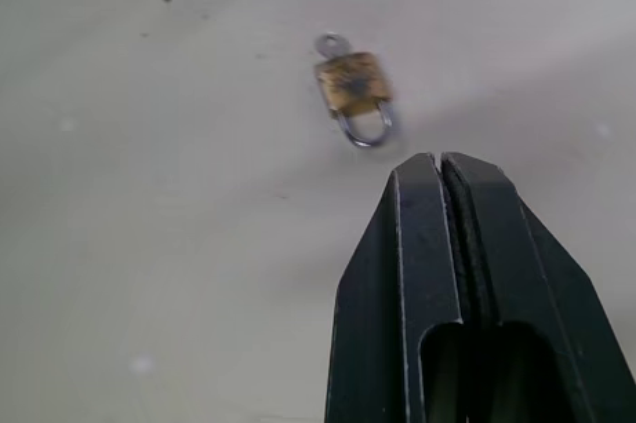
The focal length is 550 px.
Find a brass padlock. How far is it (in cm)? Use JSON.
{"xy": [352, 80], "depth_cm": 21.9}
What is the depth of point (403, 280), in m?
0.065
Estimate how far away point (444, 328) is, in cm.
6.1
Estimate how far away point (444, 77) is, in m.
0.227
